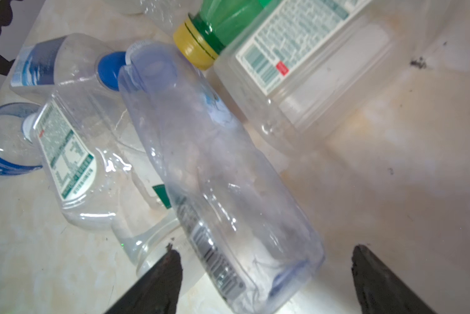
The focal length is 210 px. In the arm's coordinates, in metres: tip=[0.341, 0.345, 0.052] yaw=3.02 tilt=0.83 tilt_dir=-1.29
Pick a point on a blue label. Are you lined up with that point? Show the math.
Blue label: pixel (25, 110)
Spot straight below the gripper: (263, 258)
Gap right in the image ≈ -0.241 m
Gap up in the image ≈ 0.102 m
Image right, in the arm's axes = (cos(yaw), sin(yaw)) = (cos(3.02), sin(3.02)) = (-0.993, 0.121)
Image up, in the arm's axes = (-sin(yaw), cos(yaw)) = (-0.121, -0.993)
Move = gap right * image right + gap up * image up = -0.241 * (-0.993, 0.121) + 0.102 * (-0.121, -0.993) = (0.227, -0.130) m
Goal = tip + move = (0.341, 0.345) + (0.227, -0.130) = (0.568, 0.215) m
Length of the move = sqrt(0.227^2 + (-0.130)^2) = 0.262 m
Lined up (within 0.02 m)? 0.262 >= 0.02, so no
